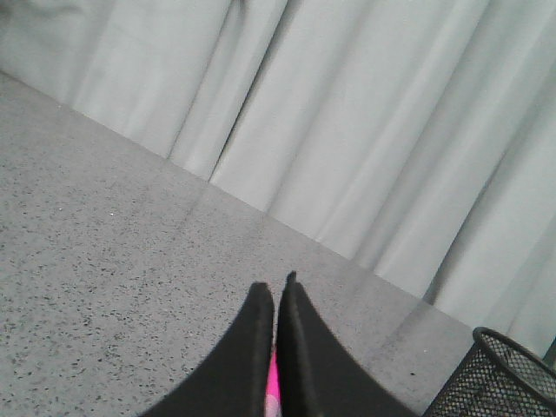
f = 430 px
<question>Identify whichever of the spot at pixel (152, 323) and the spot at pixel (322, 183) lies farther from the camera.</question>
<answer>The spot at pixel (322, 183)</answer>
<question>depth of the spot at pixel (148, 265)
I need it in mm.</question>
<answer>356 mm</answer>
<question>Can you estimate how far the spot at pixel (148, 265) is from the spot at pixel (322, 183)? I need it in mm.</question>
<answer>393 mm</answer>
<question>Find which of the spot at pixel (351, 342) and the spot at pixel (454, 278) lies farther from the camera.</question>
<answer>The spot at pixel (454, 278)</answer>
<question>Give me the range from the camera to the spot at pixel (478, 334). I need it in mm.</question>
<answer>310 mm</answer>
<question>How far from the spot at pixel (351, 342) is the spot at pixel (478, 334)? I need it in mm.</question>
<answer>140 mm</answer>
